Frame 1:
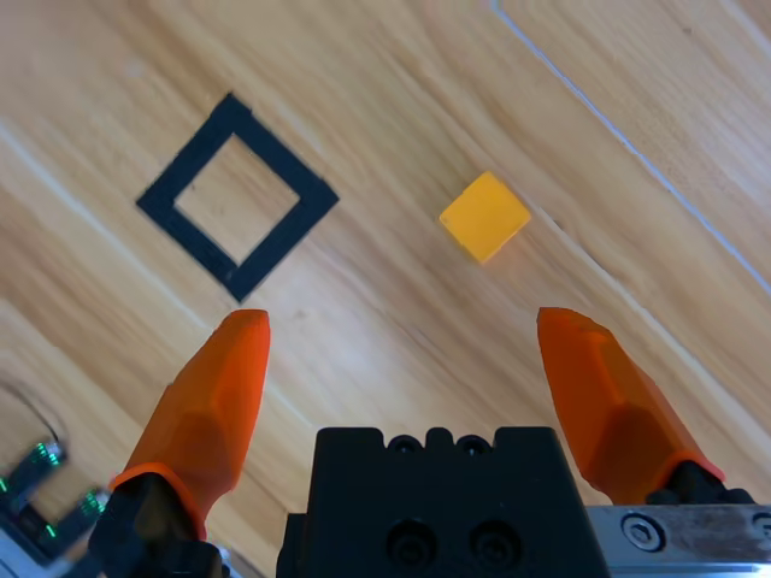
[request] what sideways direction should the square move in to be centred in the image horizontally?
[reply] right
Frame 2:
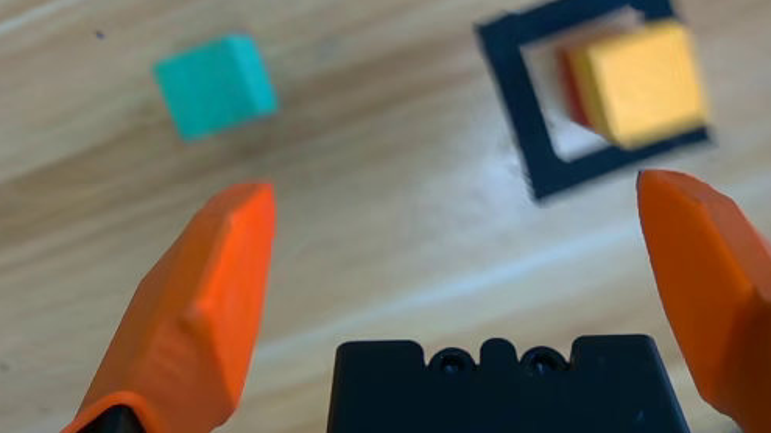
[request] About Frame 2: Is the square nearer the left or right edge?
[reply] right
